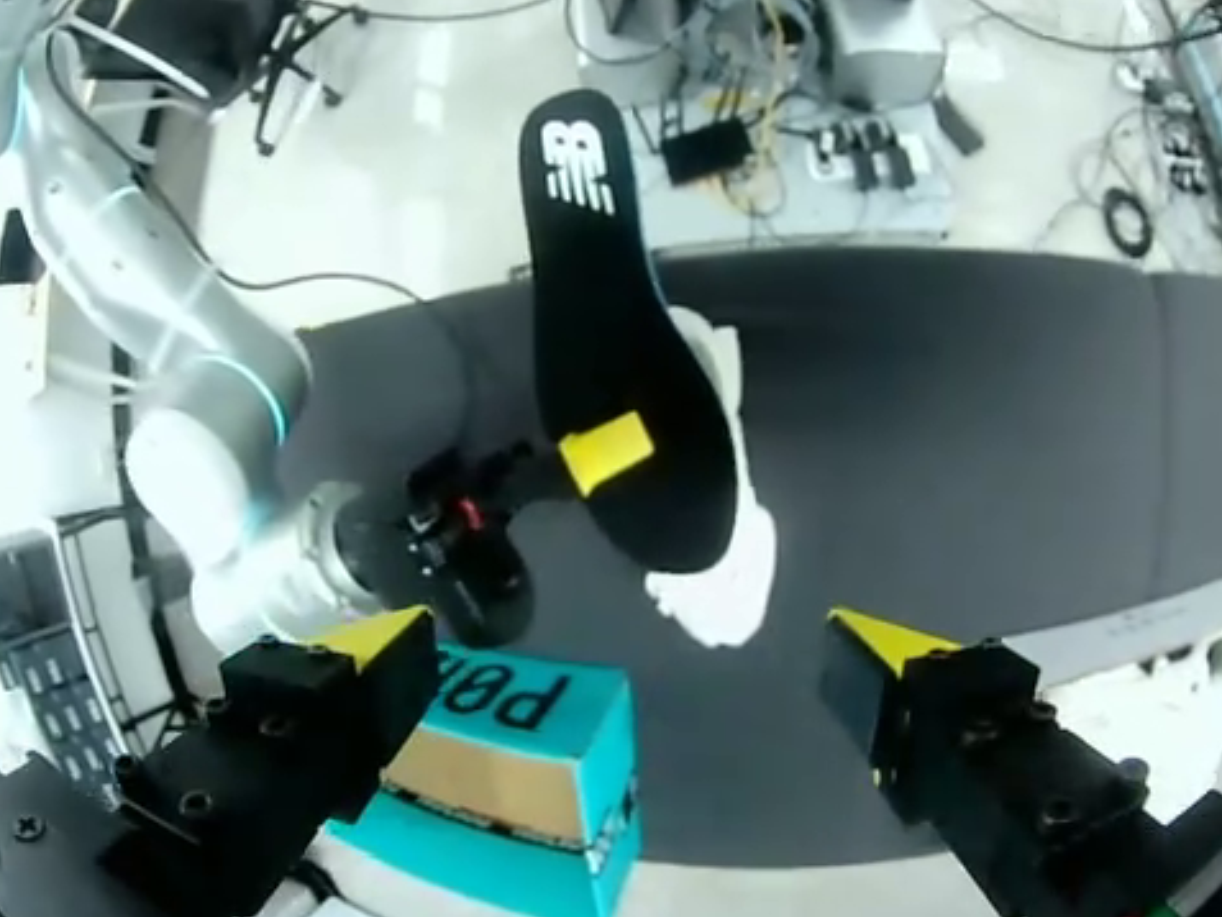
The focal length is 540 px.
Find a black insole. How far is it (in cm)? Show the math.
Pixel: (613, 354)
Opposite edges: (536, 365), (669, 319)
Apparent size = √((669 - 536)² + (365 - 319)²) = 141 px
True size ≈ 6.8 cm
Depth = focal length · true size / apparent size = 540 · 6.8 / 141 = 26.0 cm
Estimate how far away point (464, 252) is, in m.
1.399
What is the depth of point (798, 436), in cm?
46.6
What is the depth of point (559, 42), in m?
1.290
